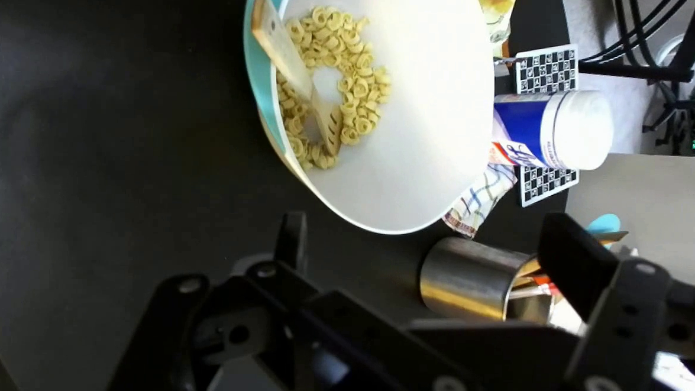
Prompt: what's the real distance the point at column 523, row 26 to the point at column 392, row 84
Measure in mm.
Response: It comes to 389 millimetres.

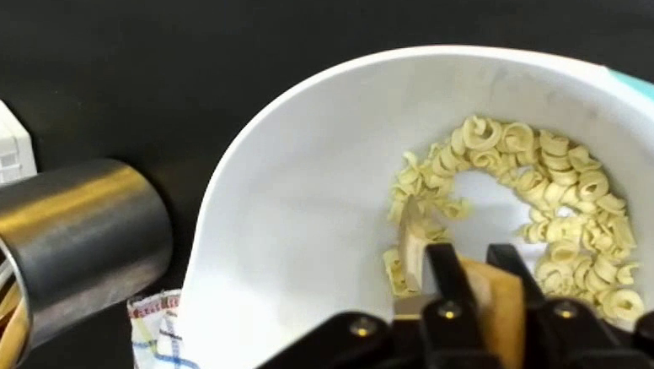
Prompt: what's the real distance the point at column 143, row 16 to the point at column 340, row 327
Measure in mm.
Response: It comes to 482 millimetres.

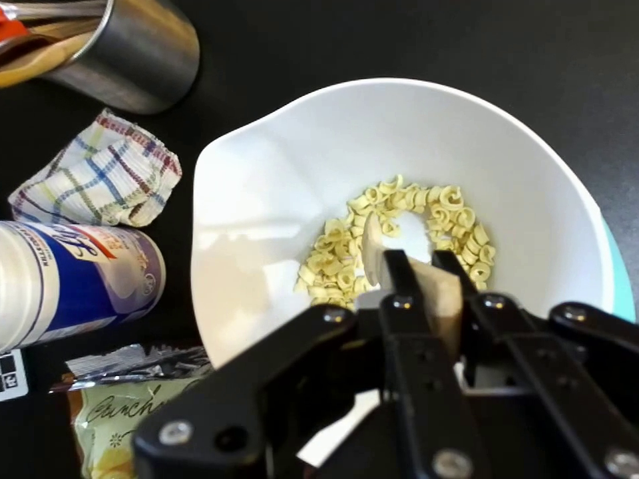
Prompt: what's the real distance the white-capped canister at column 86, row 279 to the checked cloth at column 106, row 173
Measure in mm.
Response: It comes to 182 millimetres.

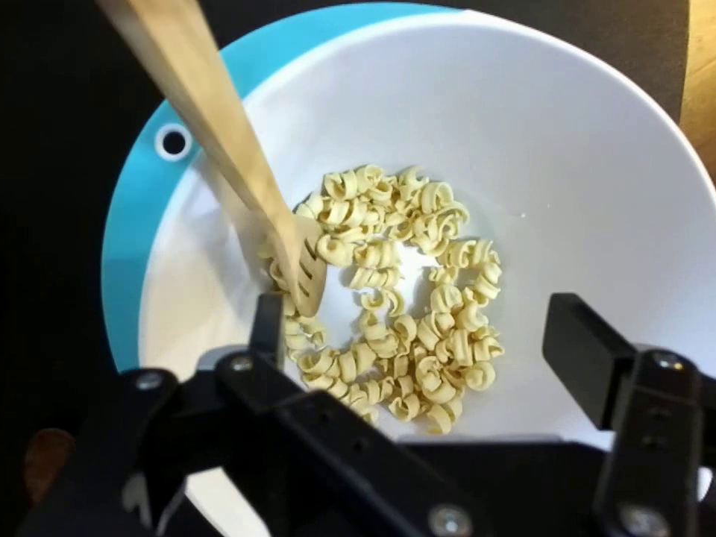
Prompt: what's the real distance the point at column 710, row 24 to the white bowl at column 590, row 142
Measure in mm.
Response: It comes to 1432 millimetres.

